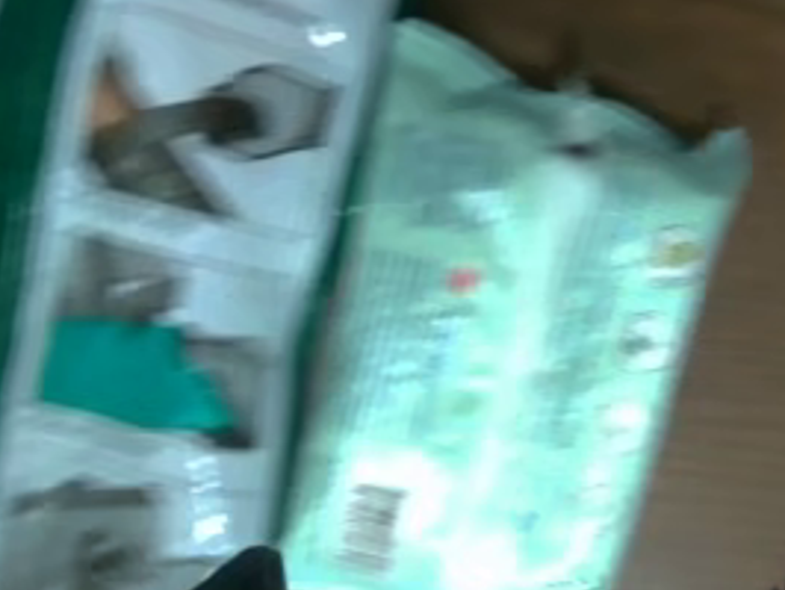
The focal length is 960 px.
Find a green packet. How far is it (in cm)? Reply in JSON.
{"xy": [538, 207], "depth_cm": 20.2}
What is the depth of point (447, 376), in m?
0.205
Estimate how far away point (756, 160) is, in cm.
23.3
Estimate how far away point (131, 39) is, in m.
0.199
